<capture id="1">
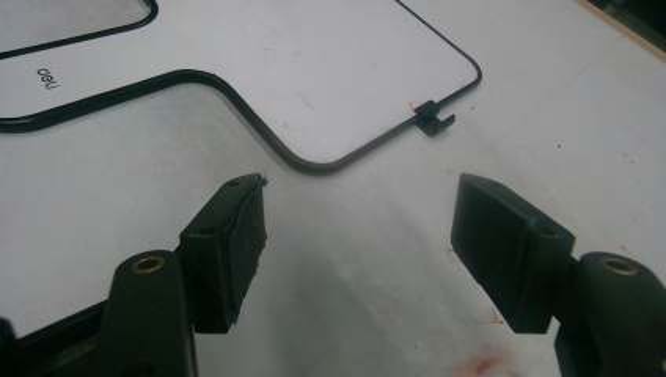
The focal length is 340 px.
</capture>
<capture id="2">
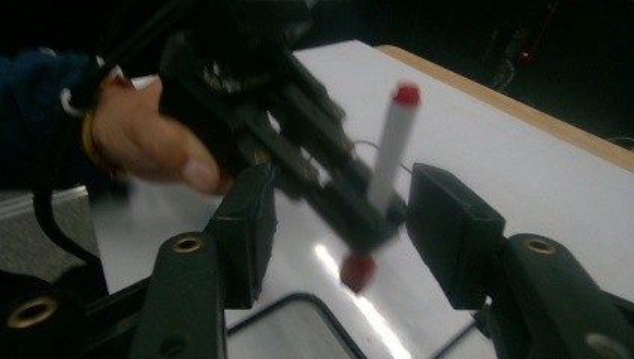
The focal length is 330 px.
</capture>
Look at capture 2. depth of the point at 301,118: 6.7 in
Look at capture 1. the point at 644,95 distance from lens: 11.0 in
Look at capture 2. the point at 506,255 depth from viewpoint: 2.6 in
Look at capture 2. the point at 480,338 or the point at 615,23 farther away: the point at 615,23
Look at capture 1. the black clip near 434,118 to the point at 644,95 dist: 8.8 in
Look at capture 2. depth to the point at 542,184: 13.1 in
